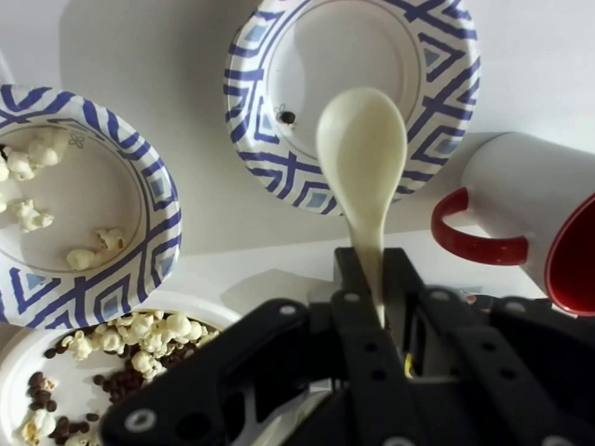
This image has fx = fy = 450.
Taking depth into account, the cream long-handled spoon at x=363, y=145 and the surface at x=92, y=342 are 0.259 meters apart.
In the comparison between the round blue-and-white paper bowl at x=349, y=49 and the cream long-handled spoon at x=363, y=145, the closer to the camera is the cream long-handled spoon.
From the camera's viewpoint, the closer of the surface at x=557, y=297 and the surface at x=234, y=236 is the surface at x=557, y=297.
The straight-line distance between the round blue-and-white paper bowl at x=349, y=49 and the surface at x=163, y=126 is 0.125 meters.
